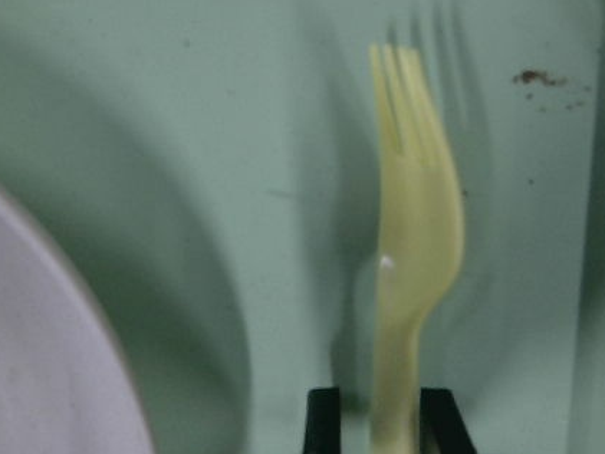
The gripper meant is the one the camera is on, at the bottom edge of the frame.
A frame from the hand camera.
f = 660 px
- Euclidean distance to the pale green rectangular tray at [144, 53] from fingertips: 0.104 m
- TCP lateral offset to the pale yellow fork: right: 0.008 m
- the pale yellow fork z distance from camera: 0.148 m
